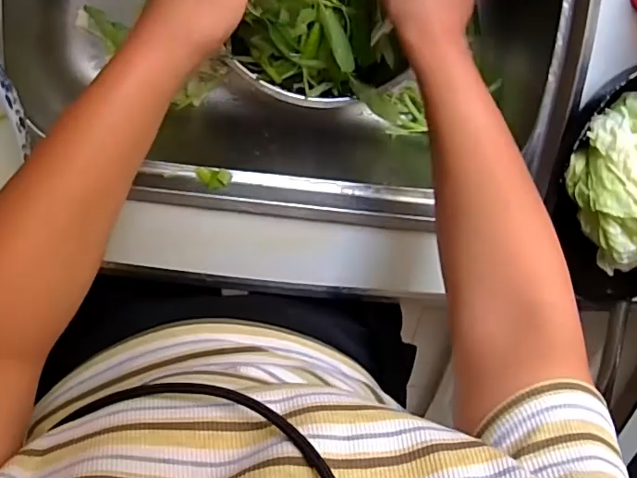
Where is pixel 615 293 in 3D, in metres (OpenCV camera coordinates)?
(0.350, 0.069, 0.594)

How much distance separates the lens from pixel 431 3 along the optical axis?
1.334ft

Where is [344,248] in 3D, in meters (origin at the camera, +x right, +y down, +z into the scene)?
(0.025, 0.009, 0.547)

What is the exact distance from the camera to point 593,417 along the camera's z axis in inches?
10.18

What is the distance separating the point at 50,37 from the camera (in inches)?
21.33

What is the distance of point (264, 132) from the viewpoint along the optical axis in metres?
0.606

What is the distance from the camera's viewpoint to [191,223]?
515 mm

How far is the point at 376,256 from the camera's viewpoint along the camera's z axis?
1.817 feet

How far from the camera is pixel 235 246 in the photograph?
0.529 m

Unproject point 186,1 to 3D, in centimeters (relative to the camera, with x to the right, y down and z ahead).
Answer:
(-7.2, -13.5, 29.4)

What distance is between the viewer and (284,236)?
21.02 inches

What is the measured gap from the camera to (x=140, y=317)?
0.492m
